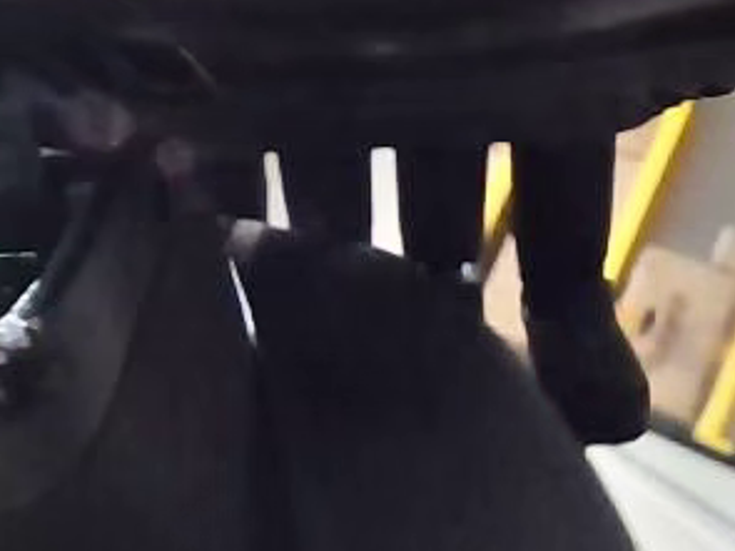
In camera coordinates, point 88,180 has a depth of 2.6 in.
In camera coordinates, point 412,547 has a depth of 2.7 in.
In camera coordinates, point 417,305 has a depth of 3.2 in.
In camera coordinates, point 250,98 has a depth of 2.7 in.
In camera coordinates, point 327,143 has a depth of 3.0 in.
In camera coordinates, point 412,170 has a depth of 4.5 in.
